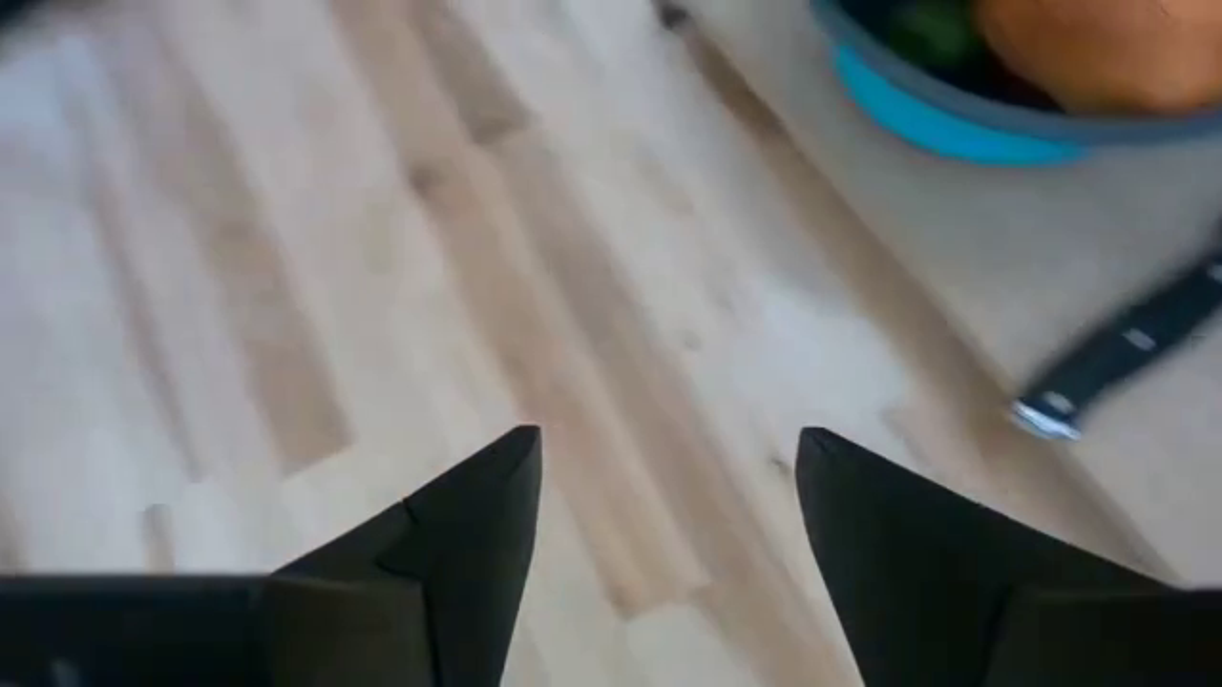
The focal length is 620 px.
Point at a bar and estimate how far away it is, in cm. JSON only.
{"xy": [1127, 353], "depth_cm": 23.7}
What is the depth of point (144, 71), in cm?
41.1
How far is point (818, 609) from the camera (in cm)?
27.8
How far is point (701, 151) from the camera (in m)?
0.33
